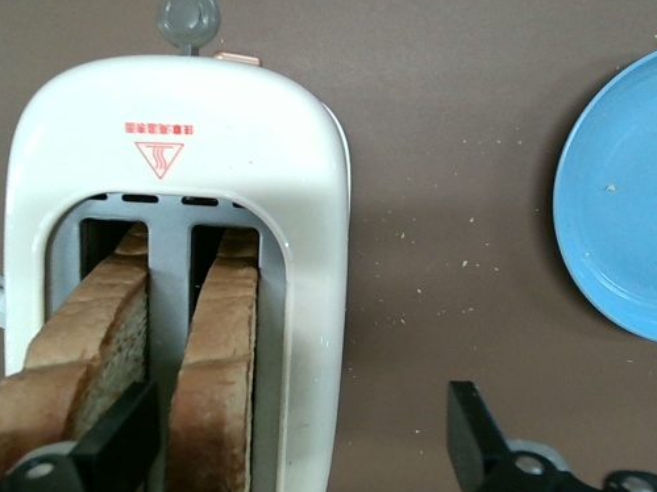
Prompt: Please report the up or down distance, in the wrist camera image, between the gripper's pointing line and the plate @ 655,170. Use cm. No need to be exact. Spell it out.
Response: seven centimetres up

Prompt: Is the plate @ 655,170 on the gripper's right or left side?
Response: right

Prompt: How far ahead of your fingertips is the plate @ 655,170, counting only the way the gripper faces? Use cm. No need to be exact. Spell it out.
Response: eighteen centimetres

